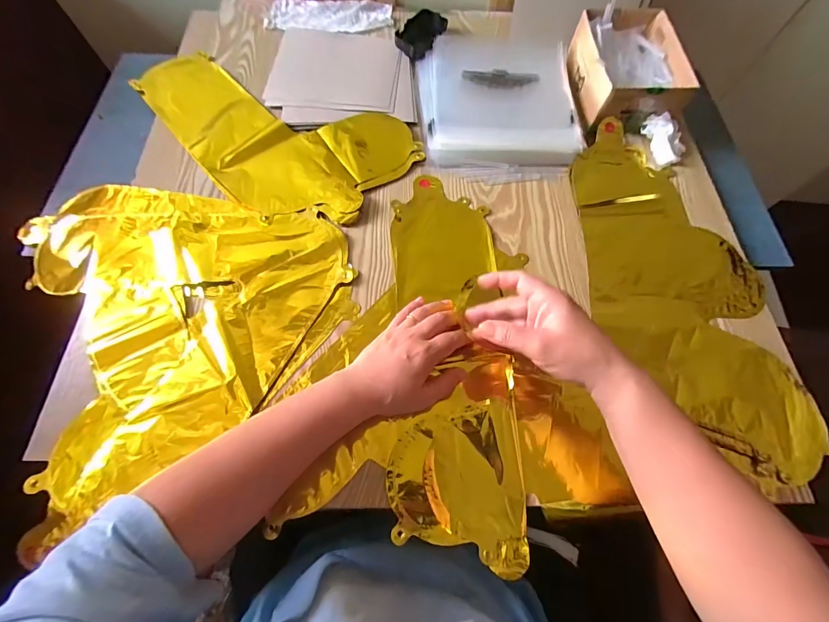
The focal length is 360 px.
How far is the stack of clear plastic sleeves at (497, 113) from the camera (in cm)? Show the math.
Edges: (417, 100), (574, 101)
Real span ~ 23.9 cm
Span in the image = sqrt((574 - 417)**2 + (101 - 100)**2) = 157 px
Depth = focal length * real span / span in the image = 360 * 23.9 / 157 = 54.8 cm
